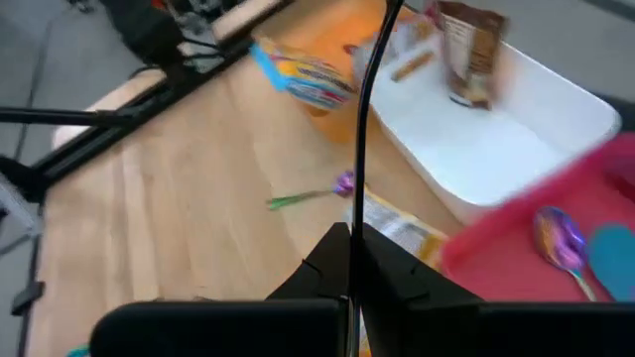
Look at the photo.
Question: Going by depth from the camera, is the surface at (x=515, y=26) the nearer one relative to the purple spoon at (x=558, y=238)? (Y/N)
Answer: N.

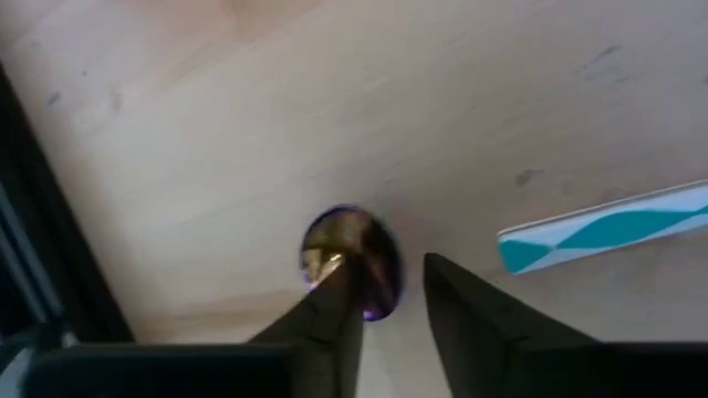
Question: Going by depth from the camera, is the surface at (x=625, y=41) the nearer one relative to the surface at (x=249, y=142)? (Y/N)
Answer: Y.

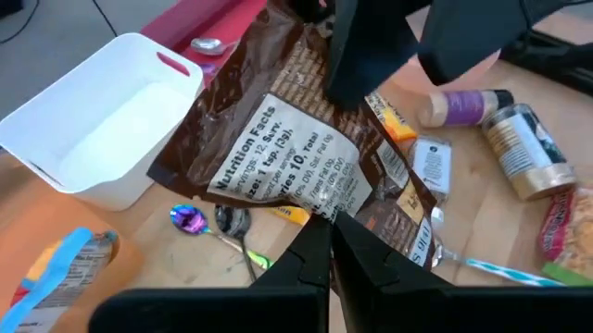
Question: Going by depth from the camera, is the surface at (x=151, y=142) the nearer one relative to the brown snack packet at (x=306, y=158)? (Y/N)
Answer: N.

